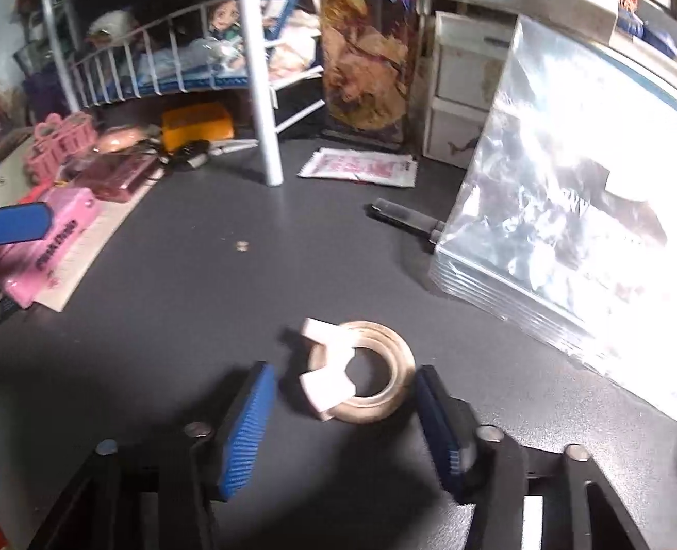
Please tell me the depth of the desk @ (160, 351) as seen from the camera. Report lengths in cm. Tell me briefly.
Somewhere near 13.8 cm.
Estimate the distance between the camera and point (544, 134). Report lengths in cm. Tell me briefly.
Around 12.7 cm.
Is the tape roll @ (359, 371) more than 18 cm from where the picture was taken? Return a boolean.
false
